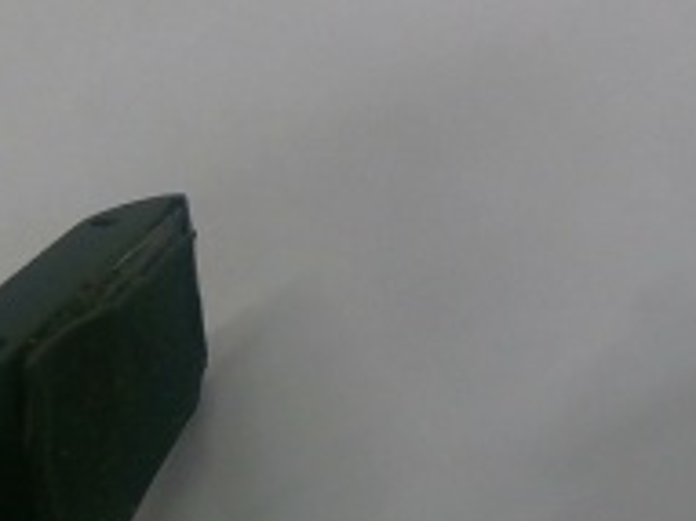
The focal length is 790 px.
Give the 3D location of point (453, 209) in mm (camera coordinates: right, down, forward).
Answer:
(16, -8, 120)

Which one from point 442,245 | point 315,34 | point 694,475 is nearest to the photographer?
point 694,475

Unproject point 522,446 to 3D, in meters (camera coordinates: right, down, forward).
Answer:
(0.023, 0.024, 0.102)

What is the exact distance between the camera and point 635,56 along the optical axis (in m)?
0.132

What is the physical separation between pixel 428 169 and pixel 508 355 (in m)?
0.033

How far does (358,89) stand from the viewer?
134 millimetres

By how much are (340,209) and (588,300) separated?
0.130ft

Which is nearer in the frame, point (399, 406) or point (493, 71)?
point (399, 406)

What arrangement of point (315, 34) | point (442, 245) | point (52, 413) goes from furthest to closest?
point (315, 34) → point (442, 245) → point (52, 413)

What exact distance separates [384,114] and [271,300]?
1.46 inches

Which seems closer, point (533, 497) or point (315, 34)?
point (533, 497)

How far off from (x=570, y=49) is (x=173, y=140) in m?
0.069

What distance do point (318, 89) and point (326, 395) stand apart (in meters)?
0.054

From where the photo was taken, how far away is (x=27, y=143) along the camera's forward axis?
0.440ft

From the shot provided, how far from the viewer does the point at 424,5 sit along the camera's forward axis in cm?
14.2

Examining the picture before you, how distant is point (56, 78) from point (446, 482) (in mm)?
94

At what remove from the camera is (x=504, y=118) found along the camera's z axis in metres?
0.128

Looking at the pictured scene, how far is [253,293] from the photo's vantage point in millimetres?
117

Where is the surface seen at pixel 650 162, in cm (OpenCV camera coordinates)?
(4.9, -1.6, 12.1)

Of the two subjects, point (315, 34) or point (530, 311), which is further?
point (315, 34)

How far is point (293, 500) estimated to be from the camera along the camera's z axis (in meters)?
0.102

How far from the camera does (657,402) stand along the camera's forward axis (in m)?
0.102

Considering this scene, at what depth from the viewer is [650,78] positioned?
130 millimetres
